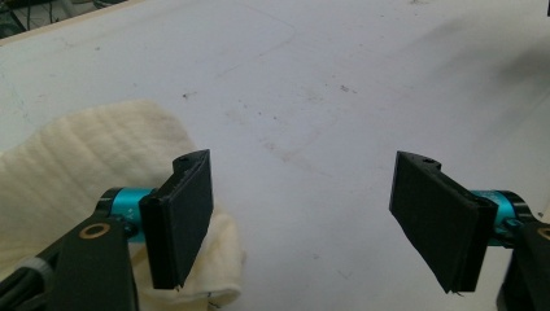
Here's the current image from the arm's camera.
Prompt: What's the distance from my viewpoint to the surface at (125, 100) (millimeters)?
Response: 260 mm

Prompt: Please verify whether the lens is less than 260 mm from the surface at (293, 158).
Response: yes

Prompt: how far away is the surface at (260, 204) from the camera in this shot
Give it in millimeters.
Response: 183 mm

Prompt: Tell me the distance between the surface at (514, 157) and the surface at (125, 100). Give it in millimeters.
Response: 322 mm

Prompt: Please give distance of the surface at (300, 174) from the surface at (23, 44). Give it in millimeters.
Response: 381 mm

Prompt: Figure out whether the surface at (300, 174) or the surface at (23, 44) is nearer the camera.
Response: the surface at (300, 174)

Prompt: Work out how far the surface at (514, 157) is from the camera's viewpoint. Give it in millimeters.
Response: 203 mm

